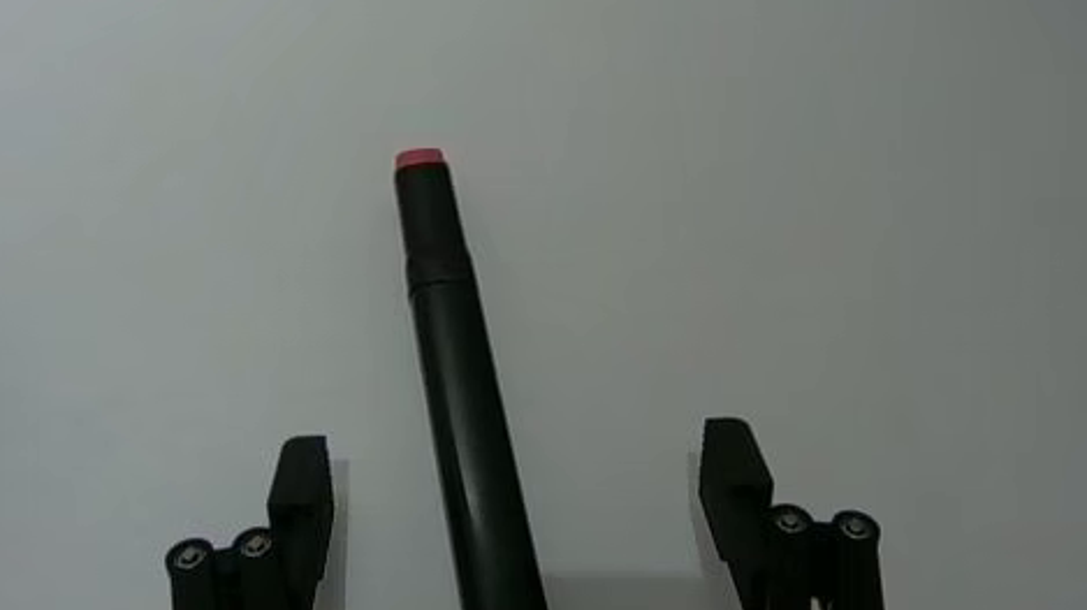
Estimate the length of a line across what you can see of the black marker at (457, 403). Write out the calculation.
True span ≈ 1.5 cm
Edge pixels: (429, 410), (500, 395)
Span in pixels = √((500 − 429)² + (410 − 395)²) = 73 px
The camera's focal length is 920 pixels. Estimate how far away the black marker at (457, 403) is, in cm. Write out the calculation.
Distance = focal length × true span ÷ span in pixels = 920 × 1.5 ÷ 73 = 18.9 cm
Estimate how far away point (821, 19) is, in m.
0.294
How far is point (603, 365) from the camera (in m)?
0.221
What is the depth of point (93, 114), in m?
0.242
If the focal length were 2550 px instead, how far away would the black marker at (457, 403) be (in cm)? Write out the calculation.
Distance = focal length × true span ÷ span in pixels = 2550 × 1.5 ÷ 73 = 52.4 cm
